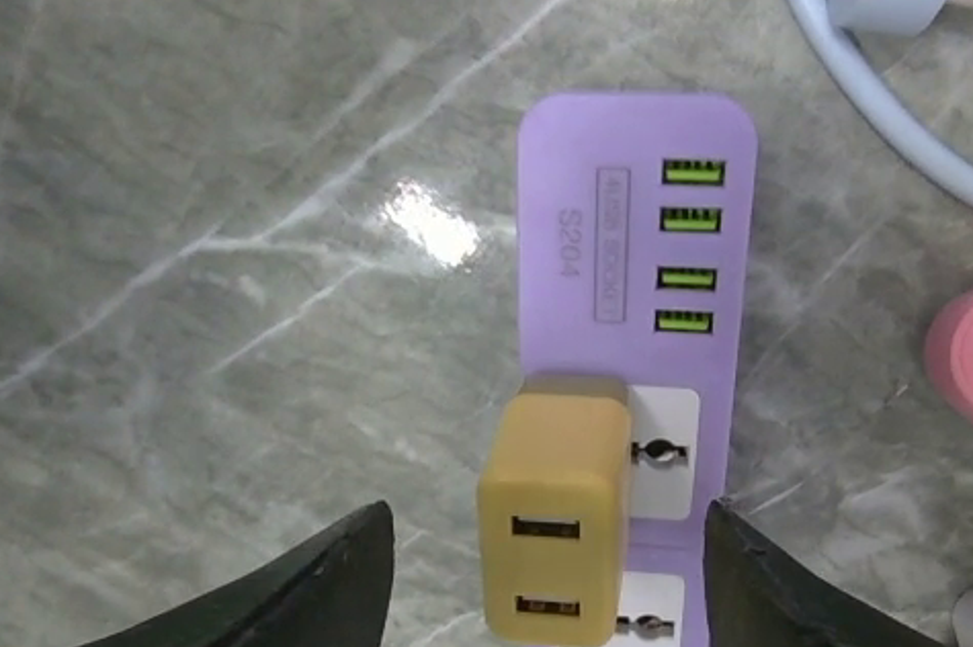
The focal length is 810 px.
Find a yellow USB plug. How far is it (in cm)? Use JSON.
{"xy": [554, 484], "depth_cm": 14.2}
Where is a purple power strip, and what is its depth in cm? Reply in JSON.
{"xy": [590, 150], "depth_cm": 16.2}
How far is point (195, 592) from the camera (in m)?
0.260
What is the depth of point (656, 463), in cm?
18.8
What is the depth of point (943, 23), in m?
0.171
